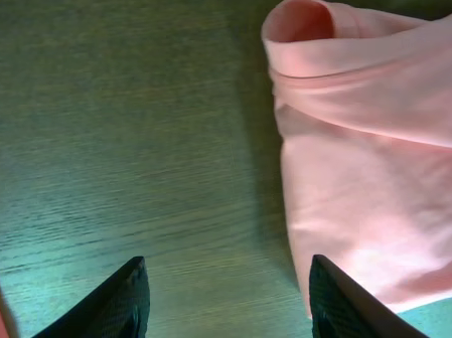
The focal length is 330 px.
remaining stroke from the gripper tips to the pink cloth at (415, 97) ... 0.113 m.
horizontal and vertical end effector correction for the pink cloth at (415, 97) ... 0.106 m to the right, then 0.021 m up.
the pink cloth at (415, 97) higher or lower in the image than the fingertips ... Higher.
